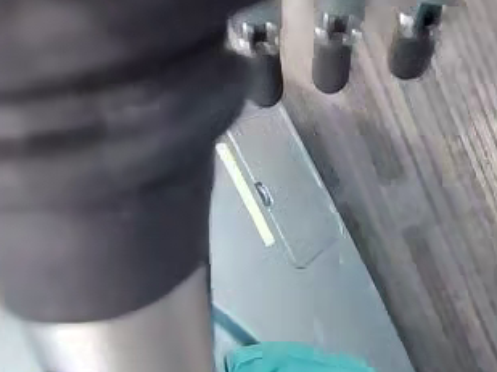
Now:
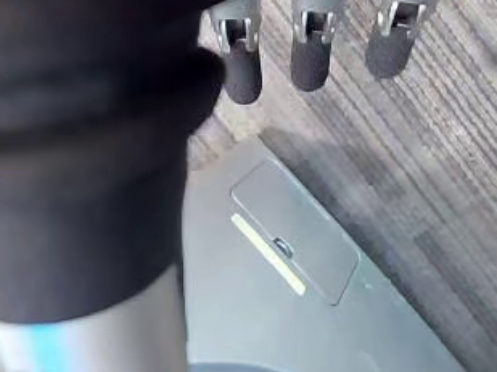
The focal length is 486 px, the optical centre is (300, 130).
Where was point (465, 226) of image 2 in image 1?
[460, 229]
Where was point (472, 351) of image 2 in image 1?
[431, 364]
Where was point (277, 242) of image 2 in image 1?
[258, 186]
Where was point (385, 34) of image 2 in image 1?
moved
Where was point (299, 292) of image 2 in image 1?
[267, 243]
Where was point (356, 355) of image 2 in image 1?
[312, 326]
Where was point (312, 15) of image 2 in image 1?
moved
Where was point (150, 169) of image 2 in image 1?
on the gripper
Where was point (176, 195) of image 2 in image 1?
on the gripper
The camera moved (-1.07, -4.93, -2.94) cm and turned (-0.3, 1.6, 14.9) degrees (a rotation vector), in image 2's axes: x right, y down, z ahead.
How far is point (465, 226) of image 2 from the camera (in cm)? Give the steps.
Same point in image 1: (460, 229)
Lens distortion: small
With the camera's turn undone = (460, 229) rotated by (0.3, -1.6, -14.9) degrees = (465, 183)
Parallax in y = 183 - 226 = -43 px
Pixels from centre = 183 - 130 = 53 px
Depth = (focal length * move down - pixels from centre * move ahead) / parallax = (486 * (-4.93) - 53 * (-2.94)) / (-43) = (-2395.98 - (-155.82)) / (-43) = -2240.16 / (-43) = 52.1 cm
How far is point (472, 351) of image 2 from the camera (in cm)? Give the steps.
Same point in image 1: (431, 364)
Lens distortion: small
With the camera's turn undone = (431, 364) rotated by (0.3, -1.6, -14.9) degrees = (471, 320)
Parallax in y = 320 - 351 = -31 px
Pixels from centre = 320 - 130 = 190 px
Depth = (focal length * move down - pixels from centre * move ahead) / parallax = (486 * (-4.93) - 190 * (-2.94)) / (-31) = (-2395.98 - (-558.6)) / (-31) = -1837.38 / (-31) = 59.3 cm
